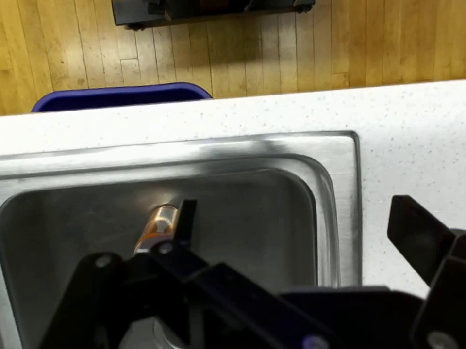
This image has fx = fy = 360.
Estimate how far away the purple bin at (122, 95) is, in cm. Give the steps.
Real span ≈ 33.0 cm
Edge pixels: (35, 102), (203, 89)
Apparent span = √((203 − 35)² + (102 − 89)²) = 169 px
Depth = focal length × real span ÷ apparent span = 360 × 33.0 ÷ 169 = 70.3 cm
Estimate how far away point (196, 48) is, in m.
1.21
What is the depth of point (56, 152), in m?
0.36
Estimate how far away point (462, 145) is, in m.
0.40
